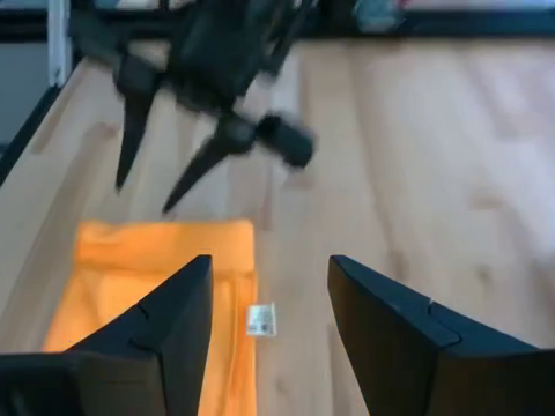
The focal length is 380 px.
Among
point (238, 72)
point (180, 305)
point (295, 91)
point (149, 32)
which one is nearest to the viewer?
point (180, 305)

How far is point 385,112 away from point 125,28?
0.39 m

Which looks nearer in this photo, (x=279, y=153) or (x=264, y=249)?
(x=279, y=153)

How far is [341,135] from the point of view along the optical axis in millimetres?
417

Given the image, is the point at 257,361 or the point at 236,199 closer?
the point at 257,361

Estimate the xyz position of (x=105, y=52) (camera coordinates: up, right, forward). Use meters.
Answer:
(0.099, -0.109, 0.230)

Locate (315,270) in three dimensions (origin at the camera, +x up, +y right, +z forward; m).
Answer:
(-0.051, 0.030, 0.312)

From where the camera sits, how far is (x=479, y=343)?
0.212ft

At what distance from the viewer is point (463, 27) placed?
21.55 inches

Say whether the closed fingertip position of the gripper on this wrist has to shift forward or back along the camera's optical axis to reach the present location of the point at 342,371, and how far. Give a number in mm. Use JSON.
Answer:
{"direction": "forward", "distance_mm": 154}

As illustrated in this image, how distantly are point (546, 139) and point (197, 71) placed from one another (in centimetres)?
38.1

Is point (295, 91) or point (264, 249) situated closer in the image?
point (264, 249)

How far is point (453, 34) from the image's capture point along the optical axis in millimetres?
550

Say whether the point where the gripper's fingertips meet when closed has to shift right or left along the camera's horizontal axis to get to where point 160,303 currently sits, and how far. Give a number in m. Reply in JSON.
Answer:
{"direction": "left", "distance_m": 0.024}

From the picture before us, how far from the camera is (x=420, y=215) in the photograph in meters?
0.35

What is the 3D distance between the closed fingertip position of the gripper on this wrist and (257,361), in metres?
0.18

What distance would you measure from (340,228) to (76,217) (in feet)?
0.79

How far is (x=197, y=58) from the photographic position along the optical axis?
234 mm

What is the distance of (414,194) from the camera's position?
0.37 metres

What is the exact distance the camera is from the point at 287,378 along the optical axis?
258 mm

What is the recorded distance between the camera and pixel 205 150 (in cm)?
26.9

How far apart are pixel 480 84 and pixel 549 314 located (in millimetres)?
300

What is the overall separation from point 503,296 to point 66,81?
21.11 inches

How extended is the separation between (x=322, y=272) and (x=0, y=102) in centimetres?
44.6

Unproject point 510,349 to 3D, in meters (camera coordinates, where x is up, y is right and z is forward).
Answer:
(-0.023, 0.037, 0.064)

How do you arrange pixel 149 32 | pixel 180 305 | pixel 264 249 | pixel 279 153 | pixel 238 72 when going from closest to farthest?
1. pixel 180 305
2. pixel 238 72
3. pixel 279 153
4. pixel 264 249
5. pixel 149 32

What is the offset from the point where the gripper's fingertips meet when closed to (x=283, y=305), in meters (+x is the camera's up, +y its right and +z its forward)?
(-0.056, 0.003, 0.182)
